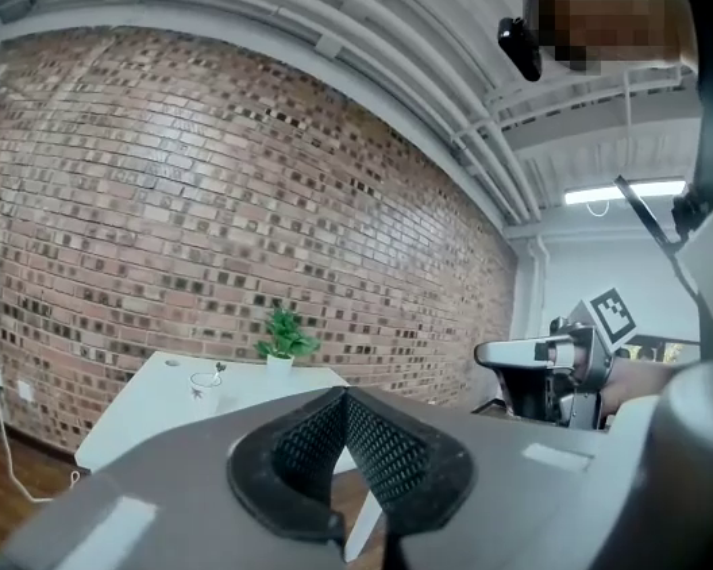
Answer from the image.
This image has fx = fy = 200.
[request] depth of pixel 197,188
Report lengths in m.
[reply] 0.649 m
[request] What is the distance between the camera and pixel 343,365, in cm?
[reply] 105.8 cm
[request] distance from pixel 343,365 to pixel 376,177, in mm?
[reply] 1114 mm
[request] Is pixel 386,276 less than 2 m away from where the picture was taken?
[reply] yes
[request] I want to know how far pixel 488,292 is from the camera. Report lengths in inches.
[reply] 83.3 in
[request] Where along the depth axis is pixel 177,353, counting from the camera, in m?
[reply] 0.617 m
